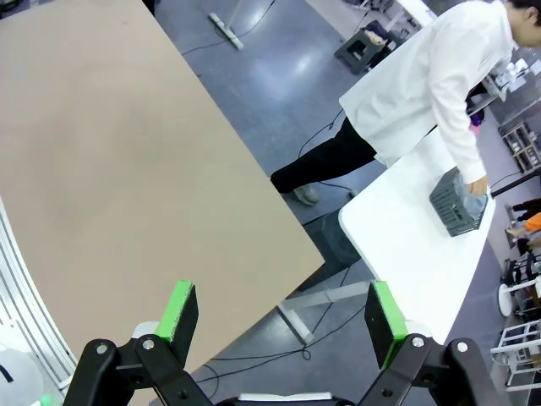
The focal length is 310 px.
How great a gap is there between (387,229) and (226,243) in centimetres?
53.7

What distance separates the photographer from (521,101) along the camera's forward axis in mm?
4810

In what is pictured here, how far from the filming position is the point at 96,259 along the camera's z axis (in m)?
0.529

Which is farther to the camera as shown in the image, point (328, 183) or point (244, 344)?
point (328, 183)

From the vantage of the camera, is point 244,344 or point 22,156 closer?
point 22,156

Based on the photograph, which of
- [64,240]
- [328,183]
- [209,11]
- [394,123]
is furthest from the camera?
[209,11]

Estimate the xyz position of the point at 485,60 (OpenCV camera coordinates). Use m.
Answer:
(0.731, -0.511, 0.776)

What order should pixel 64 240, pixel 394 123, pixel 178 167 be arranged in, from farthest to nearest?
1. pixel 394 123
2. pixel 178 167
3. pixel 64 240

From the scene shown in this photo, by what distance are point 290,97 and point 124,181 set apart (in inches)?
76.00

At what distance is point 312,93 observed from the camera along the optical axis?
2451 millimetres

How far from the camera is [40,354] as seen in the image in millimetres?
497

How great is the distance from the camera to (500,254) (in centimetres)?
324.3

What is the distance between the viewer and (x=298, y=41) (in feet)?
8.913

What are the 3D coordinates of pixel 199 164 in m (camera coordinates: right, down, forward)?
(-0.173, -0.107, 0.710)

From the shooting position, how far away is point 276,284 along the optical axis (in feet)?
2.249

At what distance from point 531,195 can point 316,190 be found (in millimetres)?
6019

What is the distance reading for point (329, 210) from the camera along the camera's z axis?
2043 millimetres

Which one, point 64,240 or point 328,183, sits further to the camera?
point 328,183

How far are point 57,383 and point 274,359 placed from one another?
3.940 ft

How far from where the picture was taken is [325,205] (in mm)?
2043

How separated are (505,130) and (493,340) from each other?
5.137 meters

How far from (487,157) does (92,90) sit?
538.3 centimetres

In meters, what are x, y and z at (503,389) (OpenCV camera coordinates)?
(2.718, 2.109, 2.381)
